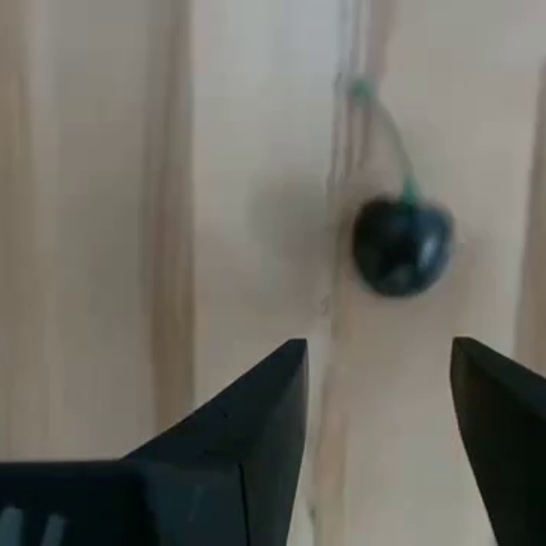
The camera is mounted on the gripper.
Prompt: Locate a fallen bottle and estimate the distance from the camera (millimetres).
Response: No fallen bottle in view, so I can't say.

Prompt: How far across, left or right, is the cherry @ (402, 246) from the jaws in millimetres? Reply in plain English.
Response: To be in line with the cherry @ (402, 246), the fingertips should slide 4 millimetres to the right.

